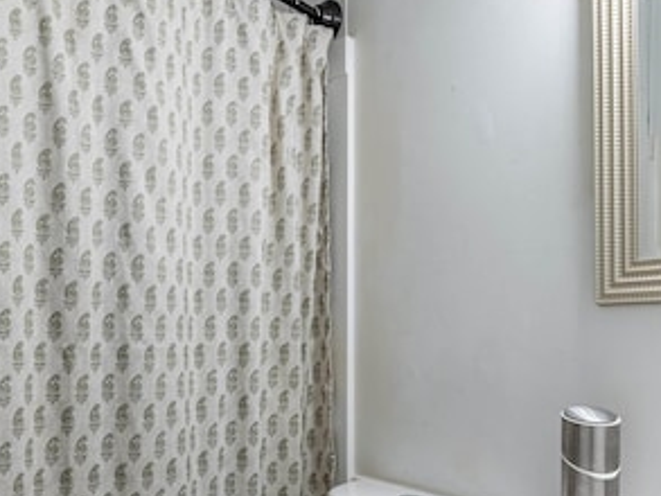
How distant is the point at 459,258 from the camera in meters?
1.47

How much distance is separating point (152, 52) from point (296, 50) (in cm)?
41

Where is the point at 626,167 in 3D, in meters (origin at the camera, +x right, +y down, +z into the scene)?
(0.50, -0.13, 1.19)

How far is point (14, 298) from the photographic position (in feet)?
4.09

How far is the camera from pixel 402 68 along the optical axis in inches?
64.7

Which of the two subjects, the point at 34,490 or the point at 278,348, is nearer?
the point at 34,490

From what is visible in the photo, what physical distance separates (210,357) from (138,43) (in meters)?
0.69

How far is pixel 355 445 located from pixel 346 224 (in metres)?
0.56

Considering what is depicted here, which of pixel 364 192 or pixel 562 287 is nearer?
pixel 562 287

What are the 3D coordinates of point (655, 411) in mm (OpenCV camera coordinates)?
(534, 271, 1115)

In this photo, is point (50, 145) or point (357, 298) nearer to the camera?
point (50, 145)

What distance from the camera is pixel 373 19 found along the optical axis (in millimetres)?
1742

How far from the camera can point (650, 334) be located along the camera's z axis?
1.13 m

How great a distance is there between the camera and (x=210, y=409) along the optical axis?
5.06 ft

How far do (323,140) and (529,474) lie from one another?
97 centimetres

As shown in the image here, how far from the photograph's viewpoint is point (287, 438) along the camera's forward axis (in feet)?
5.39

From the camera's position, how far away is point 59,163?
1.32m

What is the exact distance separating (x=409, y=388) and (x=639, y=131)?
728 millimetres

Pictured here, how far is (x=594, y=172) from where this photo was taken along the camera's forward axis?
1.23m

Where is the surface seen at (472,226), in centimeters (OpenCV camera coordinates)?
(30, -4, 144)

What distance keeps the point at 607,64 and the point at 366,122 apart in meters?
0.65
